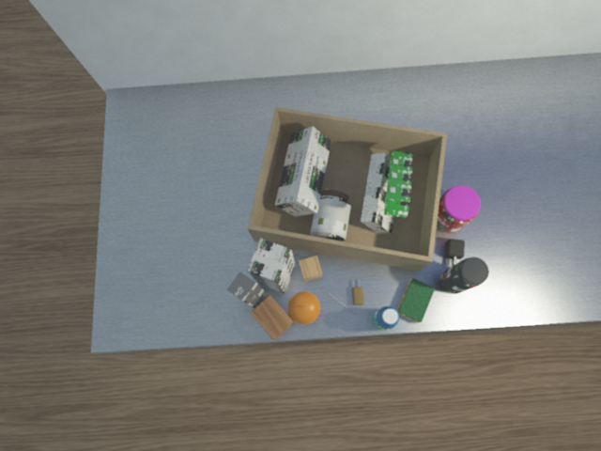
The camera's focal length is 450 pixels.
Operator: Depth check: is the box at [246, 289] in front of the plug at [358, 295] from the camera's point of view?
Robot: yes
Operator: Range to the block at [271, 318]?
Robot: 99.4 cm
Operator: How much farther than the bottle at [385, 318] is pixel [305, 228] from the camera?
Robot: 17.0 cm
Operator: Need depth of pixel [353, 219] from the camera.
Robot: 109.4 cm
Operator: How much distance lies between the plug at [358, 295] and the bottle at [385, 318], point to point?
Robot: 12.0 cm
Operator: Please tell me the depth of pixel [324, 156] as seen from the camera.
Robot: 106.9 cm
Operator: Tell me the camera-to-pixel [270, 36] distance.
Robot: 105.4 cm
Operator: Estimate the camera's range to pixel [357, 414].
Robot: 159.1 cm
